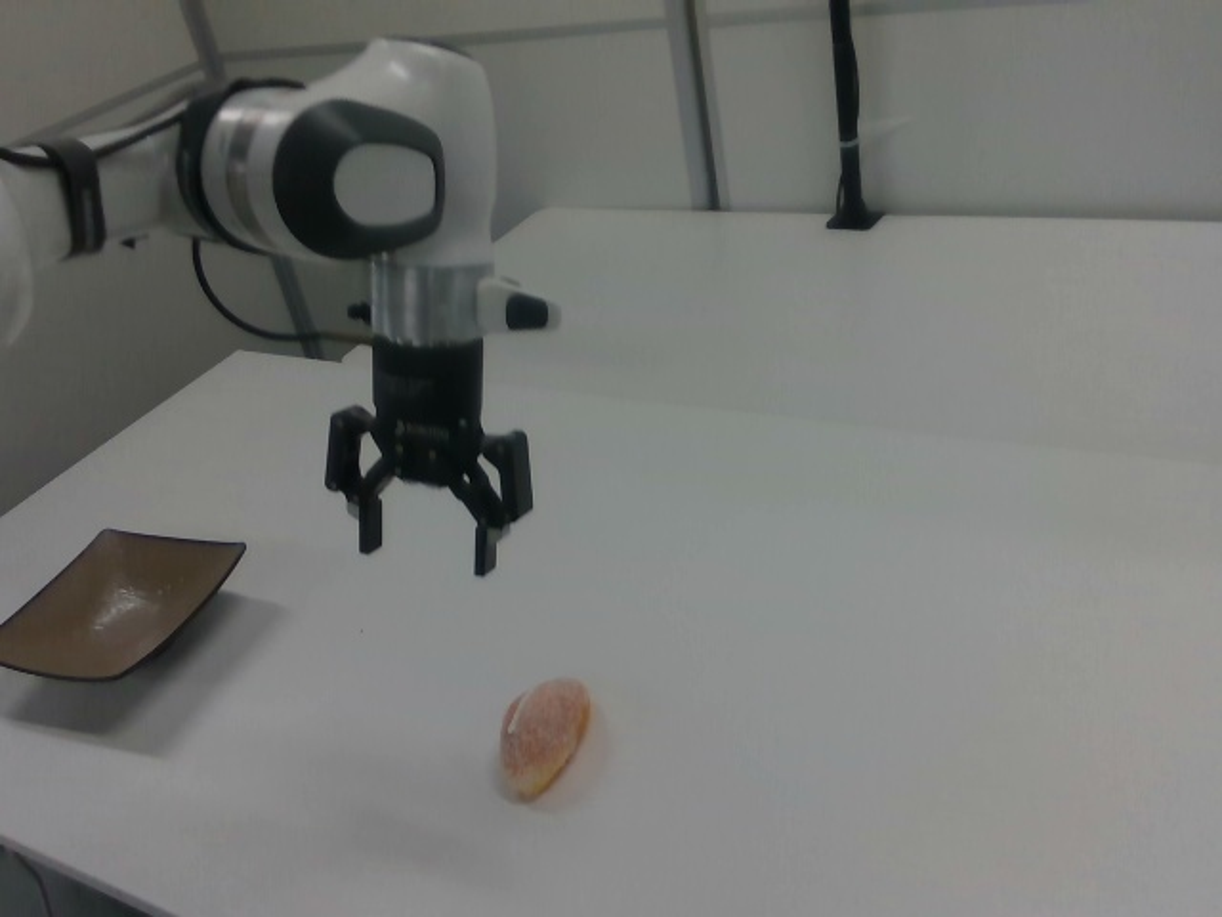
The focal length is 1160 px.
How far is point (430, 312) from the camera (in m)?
0.738
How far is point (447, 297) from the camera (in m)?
0.739
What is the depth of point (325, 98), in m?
0.656
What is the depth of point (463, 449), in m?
0.787
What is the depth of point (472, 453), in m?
0.788
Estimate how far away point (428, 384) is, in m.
0.758
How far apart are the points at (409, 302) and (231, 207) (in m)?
0.121
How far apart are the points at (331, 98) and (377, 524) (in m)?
0.315
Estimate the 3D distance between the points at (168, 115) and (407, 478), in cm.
27.7
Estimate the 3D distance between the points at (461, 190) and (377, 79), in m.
0.082
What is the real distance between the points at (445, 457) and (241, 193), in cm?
22.1
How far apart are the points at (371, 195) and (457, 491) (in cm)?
21.9
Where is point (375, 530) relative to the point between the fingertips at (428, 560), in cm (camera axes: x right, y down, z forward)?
-4.0, -2.1, 0.8
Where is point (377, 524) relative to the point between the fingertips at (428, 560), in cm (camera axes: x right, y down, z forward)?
-3.9, -2.6, 1.0
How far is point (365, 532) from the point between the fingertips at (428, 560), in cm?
5.0
